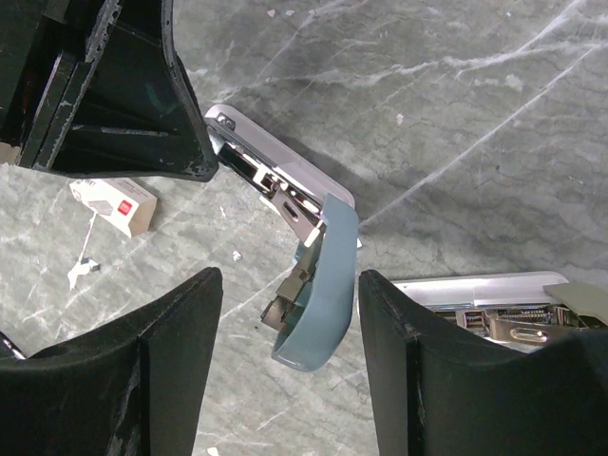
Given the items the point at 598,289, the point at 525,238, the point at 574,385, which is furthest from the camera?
the point at 525,238

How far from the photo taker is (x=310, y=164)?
23.2 cm

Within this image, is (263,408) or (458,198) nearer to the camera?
(458,198)

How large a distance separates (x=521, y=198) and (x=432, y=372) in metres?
0.164

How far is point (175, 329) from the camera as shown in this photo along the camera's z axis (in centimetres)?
9.7

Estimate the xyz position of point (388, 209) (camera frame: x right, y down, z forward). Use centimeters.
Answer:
(4.6, -1.0, 22.5)

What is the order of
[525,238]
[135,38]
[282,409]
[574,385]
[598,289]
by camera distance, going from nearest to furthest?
[574,385]
[135,38]
[598,289]
[525,238]
[282,409]

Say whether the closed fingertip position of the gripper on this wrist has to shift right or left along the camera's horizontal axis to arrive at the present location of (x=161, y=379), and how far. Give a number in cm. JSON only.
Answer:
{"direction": "left", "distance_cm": 2.5}

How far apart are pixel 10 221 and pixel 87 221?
9.3 centimetres

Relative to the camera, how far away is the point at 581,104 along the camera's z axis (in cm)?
18.2

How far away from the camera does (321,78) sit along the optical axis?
224 millimetres

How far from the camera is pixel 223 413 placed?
30.1cm

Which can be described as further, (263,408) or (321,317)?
(263,408)

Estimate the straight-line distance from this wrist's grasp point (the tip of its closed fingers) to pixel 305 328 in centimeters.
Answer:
2.1

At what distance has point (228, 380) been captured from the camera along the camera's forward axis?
293 millimetres

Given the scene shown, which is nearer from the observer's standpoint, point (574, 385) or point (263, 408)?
point (574, 385)

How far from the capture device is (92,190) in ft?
0.908

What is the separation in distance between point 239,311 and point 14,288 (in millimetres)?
236

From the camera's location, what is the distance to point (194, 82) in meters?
0.255

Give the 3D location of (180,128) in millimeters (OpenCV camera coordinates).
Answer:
(-53, -42, 175)

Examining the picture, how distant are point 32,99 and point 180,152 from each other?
5.9 centimetres

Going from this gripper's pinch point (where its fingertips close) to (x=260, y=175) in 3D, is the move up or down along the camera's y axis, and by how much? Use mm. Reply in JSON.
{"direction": "up", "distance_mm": 46}

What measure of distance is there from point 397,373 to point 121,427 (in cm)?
5.3

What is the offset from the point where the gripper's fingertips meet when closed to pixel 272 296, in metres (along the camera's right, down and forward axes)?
(-0.015, 0.026, 0.115)

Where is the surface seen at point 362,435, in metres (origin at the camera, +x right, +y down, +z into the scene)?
(0.037, 0.131, 0.259)

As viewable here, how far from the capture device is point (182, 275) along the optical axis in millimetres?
290

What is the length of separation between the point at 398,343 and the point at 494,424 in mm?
35
